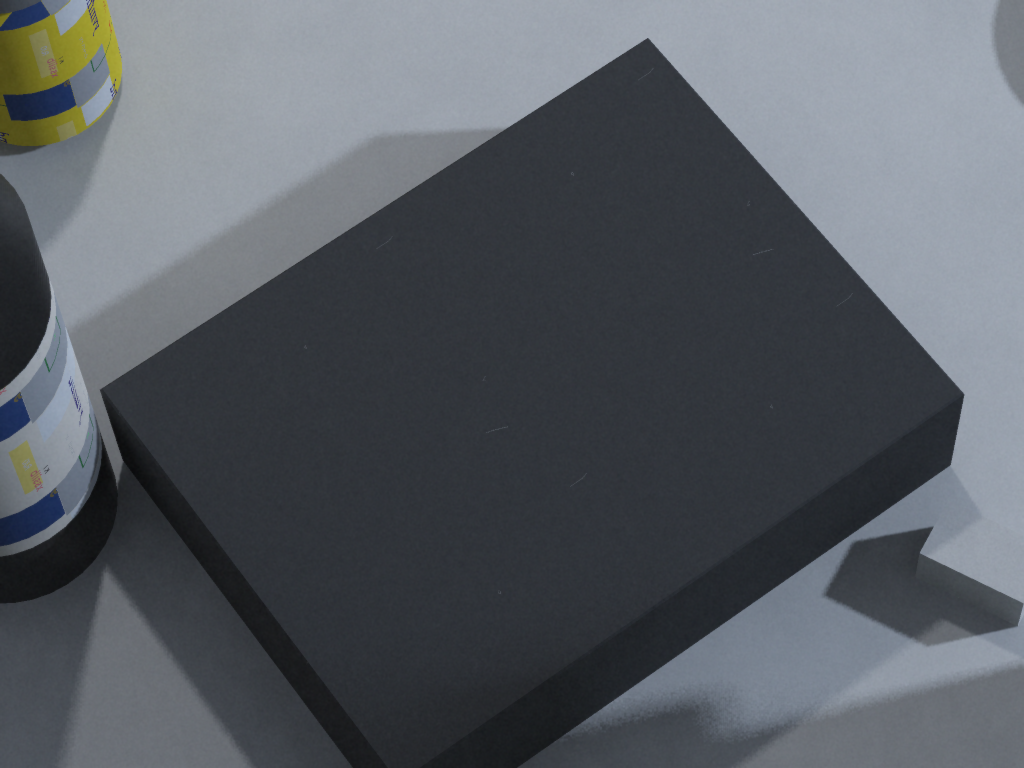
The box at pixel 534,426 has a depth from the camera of 114 cm.
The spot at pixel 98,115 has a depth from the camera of 125 cm.
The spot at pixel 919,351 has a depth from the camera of 114 cm.
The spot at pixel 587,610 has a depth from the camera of 111 cm.
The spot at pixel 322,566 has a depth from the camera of 112 cm.
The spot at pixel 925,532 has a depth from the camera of 118 cm.
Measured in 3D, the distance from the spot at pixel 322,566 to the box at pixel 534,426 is 9 cm.
